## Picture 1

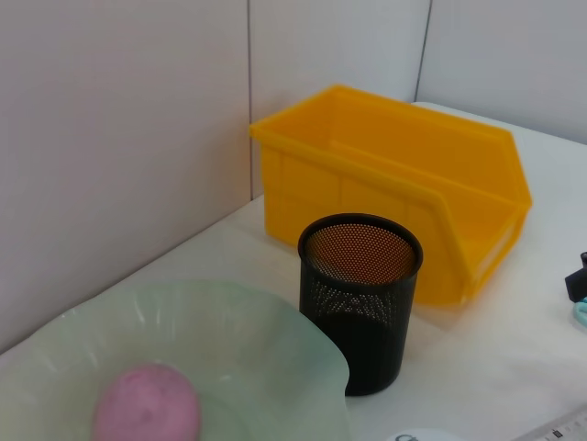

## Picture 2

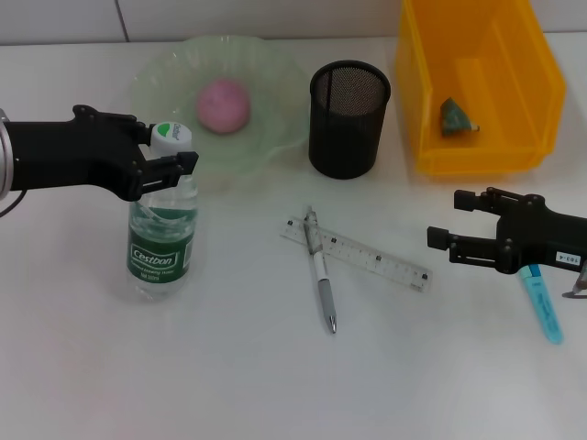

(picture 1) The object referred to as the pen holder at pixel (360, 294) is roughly 12.8 centimetres long.
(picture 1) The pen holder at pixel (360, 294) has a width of 7.5 centimetres.
